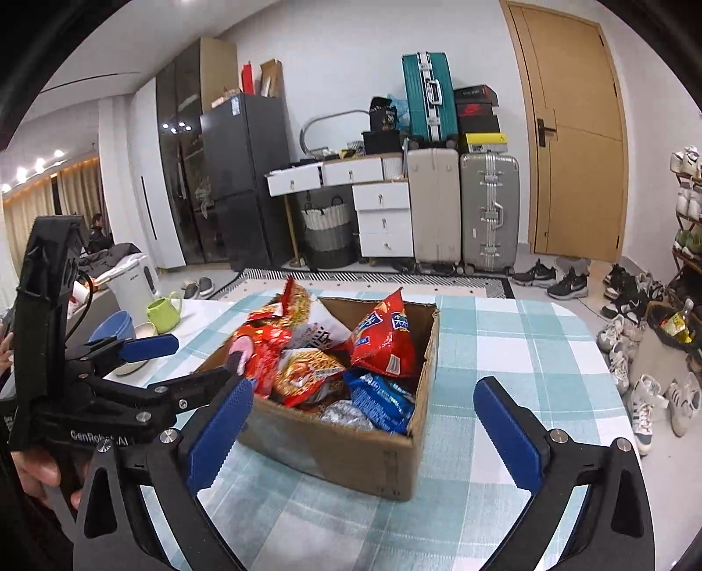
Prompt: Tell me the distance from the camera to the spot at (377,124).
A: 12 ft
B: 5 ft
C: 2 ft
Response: B

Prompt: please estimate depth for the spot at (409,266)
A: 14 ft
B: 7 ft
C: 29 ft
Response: B

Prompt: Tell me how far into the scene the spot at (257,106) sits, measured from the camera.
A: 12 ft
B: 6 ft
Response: B

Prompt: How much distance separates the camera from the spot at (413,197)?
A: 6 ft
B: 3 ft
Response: A

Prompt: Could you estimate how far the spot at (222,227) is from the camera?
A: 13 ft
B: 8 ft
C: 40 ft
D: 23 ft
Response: B

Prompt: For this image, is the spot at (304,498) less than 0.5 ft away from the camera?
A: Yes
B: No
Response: B

